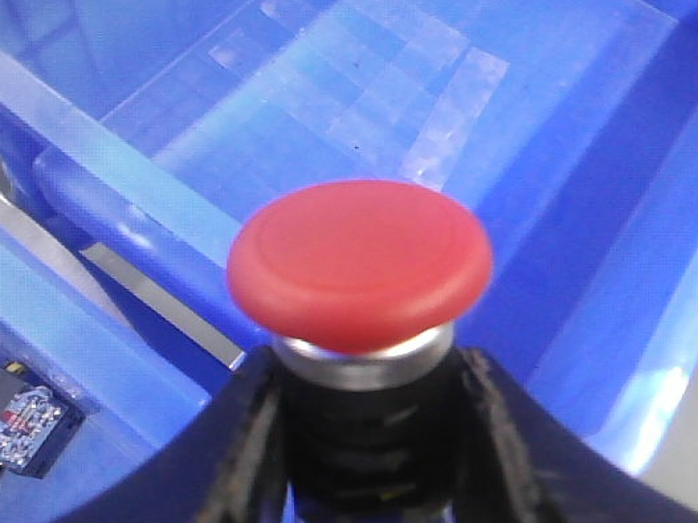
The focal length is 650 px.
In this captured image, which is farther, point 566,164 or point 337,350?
point 566,164

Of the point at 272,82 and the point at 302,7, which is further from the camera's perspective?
the point at 302,7

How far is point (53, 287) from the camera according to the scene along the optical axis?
0.629 ft

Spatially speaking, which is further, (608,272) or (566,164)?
(566,164)

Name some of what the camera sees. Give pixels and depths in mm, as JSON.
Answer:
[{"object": "box", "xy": [376, 102], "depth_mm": 438}, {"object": "red button", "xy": [360, 264], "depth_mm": 91}]

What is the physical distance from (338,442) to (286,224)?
0.035m

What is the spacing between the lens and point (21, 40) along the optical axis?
1.047 feet

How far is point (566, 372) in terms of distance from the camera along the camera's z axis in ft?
0.961

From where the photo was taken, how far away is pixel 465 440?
0.101 m

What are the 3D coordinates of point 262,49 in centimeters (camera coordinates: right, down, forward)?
(-5.9, -14.6, 44.6)

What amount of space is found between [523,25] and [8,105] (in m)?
0.381

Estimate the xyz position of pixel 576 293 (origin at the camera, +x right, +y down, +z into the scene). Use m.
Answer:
(0.137, 0.019, 0.391)

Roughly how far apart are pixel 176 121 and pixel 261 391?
343 millimetres

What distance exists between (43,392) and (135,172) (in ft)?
0.460

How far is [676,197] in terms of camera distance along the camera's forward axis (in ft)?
1.041

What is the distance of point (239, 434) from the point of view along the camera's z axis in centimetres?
8.6

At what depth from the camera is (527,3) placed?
0.492m

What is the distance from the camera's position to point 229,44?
0.444 m
